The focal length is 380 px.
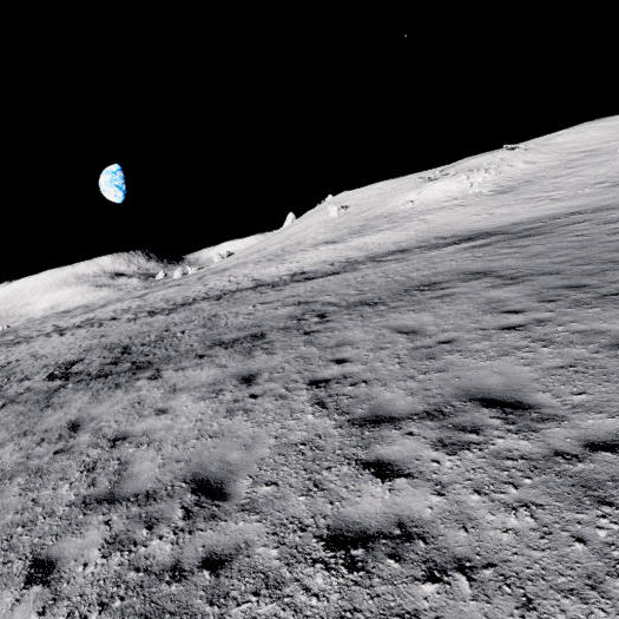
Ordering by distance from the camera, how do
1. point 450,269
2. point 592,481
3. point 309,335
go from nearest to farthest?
point 592,481 → point 309,335 → point 450,269

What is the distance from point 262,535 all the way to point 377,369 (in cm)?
409

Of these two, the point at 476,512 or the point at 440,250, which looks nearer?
the point at 476,512

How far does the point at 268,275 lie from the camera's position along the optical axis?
36.4 meters

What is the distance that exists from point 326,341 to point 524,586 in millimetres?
7744

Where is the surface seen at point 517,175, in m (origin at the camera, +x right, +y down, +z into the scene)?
(24.26, -15.67, 43.17)

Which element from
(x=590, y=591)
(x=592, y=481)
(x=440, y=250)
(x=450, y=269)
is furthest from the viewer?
(x=440, y=250)

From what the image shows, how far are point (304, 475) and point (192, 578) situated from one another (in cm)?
159

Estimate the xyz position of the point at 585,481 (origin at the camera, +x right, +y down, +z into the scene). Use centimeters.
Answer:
(257, 160, 342)

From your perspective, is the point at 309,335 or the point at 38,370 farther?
the point at 38,370

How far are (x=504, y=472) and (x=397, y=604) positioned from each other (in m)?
1.76

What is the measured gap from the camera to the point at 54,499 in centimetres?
599

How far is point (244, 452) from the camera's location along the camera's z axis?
5737mm

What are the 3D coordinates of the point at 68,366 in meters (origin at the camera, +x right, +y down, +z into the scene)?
(-11.02, 2.60, 17.75)

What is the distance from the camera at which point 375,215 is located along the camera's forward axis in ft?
177

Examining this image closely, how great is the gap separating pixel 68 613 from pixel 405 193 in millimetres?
57561

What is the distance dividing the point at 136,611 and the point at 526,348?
21.3ft

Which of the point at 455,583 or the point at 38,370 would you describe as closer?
the point at 455,583

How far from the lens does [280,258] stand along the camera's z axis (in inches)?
1846

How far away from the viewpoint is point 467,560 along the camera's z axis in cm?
302

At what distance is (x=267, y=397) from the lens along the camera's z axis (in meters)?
7.58

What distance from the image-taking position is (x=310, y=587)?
321cm

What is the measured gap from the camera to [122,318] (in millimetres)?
34797
